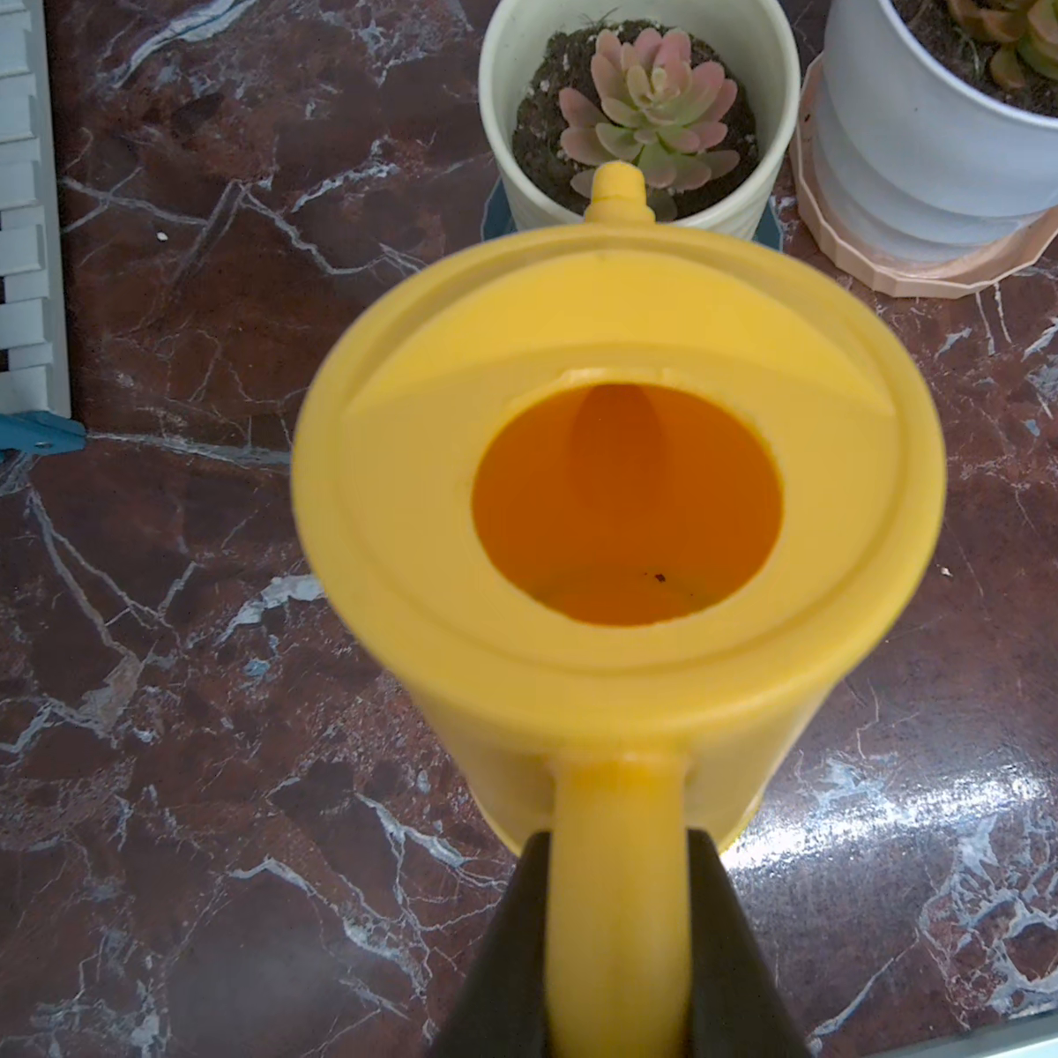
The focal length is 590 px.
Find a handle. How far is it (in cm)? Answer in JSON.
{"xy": [617, 916], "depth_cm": 6.0}
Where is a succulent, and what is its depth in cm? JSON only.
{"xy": [664, 100], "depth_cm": 19.7}
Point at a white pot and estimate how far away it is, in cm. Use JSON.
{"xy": [747, 56], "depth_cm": 20.5}
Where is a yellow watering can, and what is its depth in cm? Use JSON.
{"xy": [547, 391], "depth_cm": 8.7}
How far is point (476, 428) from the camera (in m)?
0.083
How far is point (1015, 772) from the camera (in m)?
0.264
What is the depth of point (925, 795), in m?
0.263
